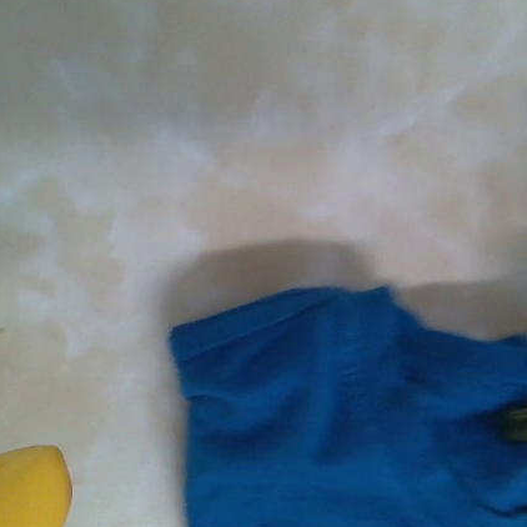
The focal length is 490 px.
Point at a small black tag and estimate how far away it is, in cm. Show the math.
Position in the image: (523, 422)
Edges: (525, 403), (525, 442)
Apparent size = 442 − 403 = 39 px
Physical size ≈ 1.4 cm
Depth = focal length × physical size / apparent size = 490 × 1.4 / 39 = 17.6 cm
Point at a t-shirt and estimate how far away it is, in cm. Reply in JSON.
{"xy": [376, 451], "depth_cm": 15.7}
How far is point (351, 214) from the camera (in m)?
0.183
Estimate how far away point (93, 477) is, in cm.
15.1
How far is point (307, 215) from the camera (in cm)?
17.6
